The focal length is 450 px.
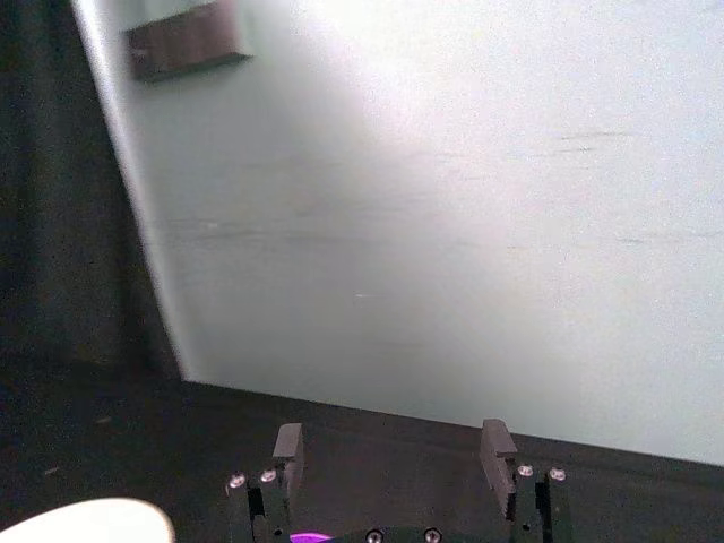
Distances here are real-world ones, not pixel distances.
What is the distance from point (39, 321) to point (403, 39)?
0.849m

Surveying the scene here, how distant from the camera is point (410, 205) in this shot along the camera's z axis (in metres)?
0.733

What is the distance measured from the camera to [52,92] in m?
0.826

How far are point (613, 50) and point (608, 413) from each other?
52.6cm

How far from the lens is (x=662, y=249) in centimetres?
60.5

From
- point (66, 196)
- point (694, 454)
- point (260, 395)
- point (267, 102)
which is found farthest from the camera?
point (66, 196)

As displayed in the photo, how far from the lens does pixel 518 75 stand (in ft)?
2.043

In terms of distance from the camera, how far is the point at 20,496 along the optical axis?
1.371 feet

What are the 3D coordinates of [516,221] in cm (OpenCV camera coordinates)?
(23.4, -7.7, 67.2)

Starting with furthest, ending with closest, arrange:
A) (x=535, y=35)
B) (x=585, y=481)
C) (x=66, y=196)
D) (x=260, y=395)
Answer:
(x=66, y=196) > (x=535, y=35) > (x=260, y=395) > (x=585, y=481)

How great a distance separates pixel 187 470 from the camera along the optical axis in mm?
434

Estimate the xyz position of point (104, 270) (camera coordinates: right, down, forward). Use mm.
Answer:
(-528, -3, 909)

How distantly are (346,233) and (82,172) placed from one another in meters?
0.543

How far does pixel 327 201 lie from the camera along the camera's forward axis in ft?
2.601

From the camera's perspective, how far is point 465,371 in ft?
2.523

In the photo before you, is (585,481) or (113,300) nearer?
(585,481)

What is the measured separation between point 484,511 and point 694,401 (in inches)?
19.02

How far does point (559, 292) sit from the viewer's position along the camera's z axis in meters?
0.673

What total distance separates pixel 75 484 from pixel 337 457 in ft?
0.841

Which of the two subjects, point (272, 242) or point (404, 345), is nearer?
point (404, 345)

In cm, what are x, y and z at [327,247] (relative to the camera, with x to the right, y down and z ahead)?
(-6.2, -4.6, 81.5)

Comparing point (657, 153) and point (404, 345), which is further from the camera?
point (404, 345)

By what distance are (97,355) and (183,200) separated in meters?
0.368
